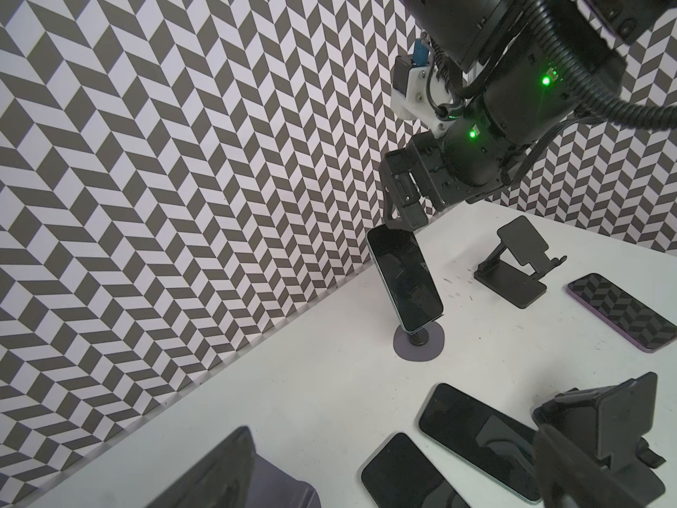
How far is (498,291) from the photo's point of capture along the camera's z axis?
0.468 meters

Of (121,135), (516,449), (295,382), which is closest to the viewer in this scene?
(516,449)

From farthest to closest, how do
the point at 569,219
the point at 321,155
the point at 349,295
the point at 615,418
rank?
the point at 569,219
the point at 349,295
the point at 321,155
the point at 615,418

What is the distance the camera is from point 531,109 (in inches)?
6.72

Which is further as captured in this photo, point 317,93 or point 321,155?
point 321,155

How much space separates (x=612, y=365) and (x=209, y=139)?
2.022 ft

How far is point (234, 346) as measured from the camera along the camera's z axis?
1.812 feet

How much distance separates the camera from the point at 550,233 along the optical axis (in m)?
0.565

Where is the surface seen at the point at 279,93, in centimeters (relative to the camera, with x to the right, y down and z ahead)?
(-7.8, -21.7, 46.0)

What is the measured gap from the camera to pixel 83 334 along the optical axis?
0.426 m

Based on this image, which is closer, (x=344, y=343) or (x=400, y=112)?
(x=400, y=112)

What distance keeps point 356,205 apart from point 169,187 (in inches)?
12.67

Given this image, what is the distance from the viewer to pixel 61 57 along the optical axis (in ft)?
1.128

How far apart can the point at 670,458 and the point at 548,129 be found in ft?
1.182

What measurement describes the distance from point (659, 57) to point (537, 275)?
1.321ft

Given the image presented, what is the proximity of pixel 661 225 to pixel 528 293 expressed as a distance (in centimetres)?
33.6

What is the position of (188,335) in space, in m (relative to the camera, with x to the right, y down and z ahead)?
(-0.234, 0.126, 0.500)

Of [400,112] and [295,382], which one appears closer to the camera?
[400,112]

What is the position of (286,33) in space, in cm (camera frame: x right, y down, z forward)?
(-6.4, -28.2, 43.7)

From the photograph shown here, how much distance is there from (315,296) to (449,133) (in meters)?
0.451

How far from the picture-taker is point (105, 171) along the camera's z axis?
15.25 inches

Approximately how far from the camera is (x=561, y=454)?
64mm

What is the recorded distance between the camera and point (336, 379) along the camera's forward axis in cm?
42.7
